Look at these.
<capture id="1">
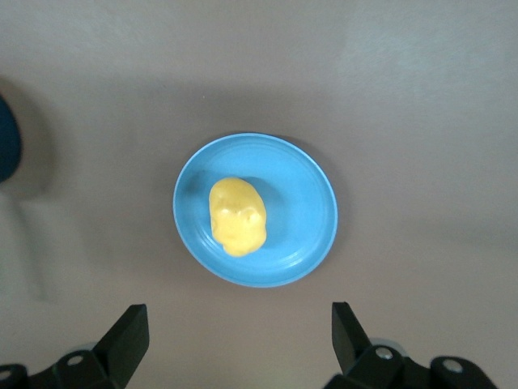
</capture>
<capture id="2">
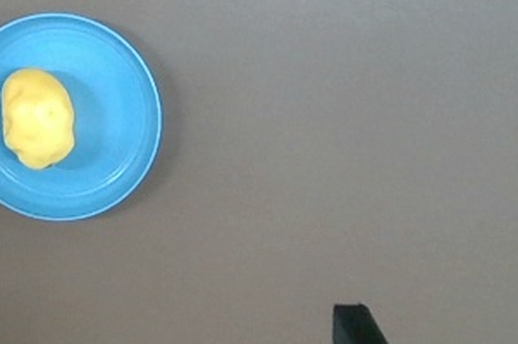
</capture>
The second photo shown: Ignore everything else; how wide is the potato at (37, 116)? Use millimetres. 66
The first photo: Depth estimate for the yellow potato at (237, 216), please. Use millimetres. 338
